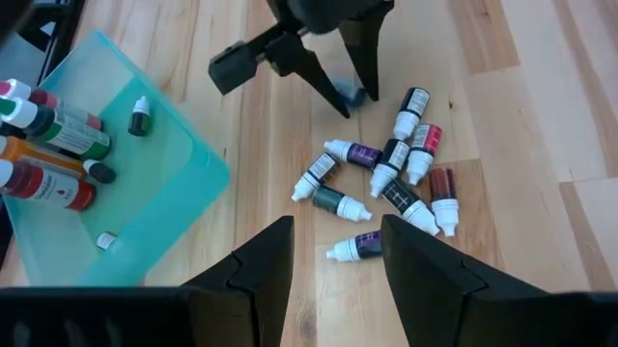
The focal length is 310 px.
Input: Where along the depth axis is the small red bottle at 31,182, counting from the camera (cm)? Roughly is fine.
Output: 30 cm, roughly.
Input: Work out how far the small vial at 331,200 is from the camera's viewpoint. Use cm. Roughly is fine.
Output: Its depth is about 24 cm.
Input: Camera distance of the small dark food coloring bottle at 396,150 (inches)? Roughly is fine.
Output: Its depth is about 9 in.
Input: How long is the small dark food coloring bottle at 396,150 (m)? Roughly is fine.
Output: Best guess, 0.05 m.
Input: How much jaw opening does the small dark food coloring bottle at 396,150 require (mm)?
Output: About 17 mm.
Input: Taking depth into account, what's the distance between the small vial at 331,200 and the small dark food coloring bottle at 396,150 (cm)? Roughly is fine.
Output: Around 6 cm, point to point.
